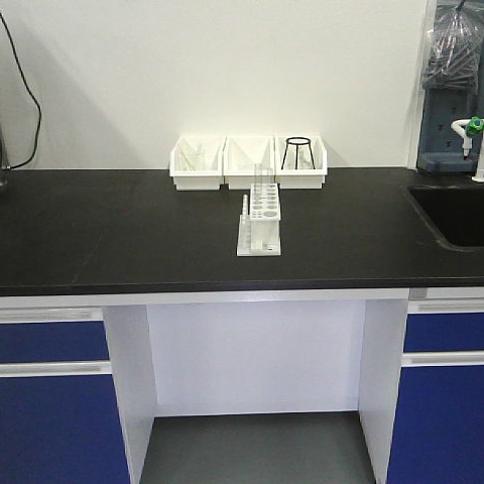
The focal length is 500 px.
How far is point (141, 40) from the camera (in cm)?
154.0
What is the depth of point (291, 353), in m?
1.571
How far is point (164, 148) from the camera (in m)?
1.651
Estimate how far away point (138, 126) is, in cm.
164.1
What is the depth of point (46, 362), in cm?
113.9
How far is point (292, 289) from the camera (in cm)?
105.7
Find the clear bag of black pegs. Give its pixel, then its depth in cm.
(455, 36), 151.0 cm
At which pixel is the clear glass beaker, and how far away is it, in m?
(197, 150), 1.632 m
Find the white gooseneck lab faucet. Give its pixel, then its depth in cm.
(481, 127), 150.3 cm
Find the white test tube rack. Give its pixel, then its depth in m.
(258, 232), 1.149 m
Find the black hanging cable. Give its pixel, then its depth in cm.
(30, 80), 156.1 cm
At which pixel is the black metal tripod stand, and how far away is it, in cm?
(308, 142), 164.1 cm
